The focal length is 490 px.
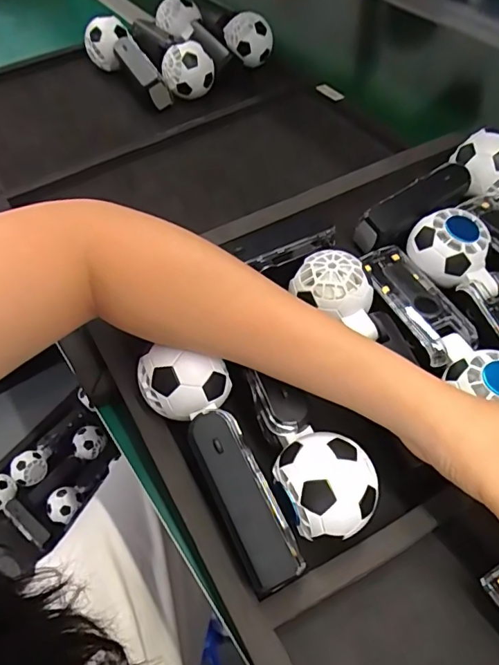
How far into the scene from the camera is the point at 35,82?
0.723 meters

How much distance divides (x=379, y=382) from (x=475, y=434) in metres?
0.058

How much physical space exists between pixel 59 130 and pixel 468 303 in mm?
548

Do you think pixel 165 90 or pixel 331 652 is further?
pixel 165 90

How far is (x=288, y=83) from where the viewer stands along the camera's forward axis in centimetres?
64.1

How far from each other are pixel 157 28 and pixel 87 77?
12.6 cm

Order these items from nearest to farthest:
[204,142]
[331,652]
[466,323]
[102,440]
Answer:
[331,652], [466,323], [204,142], [102,440]

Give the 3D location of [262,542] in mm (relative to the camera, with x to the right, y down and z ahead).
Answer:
(8, 120, 281)

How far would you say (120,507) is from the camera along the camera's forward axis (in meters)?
0.574

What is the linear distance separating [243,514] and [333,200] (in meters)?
0.305

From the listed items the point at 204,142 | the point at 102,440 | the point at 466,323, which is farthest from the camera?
the point at 102,440

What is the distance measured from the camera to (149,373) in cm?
32.3

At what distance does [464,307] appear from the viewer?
386 millimetres

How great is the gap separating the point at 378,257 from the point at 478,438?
0.633 ft

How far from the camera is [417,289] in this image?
384mm

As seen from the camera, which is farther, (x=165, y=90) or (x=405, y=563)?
(x=165, y=90)

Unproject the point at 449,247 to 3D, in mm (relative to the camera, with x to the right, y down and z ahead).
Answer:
(158, -67, 387)

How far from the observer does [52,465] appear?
1000mm

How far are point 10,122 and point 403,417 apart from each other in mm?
663

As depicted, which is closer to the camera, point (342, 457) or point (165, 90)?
point (342, 457)

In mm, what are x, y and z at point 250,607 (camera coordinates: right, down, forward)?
(0, 163, 290)

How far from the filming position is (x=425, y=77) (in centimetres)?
164.9

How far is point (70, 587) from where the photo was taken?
1.007 feet
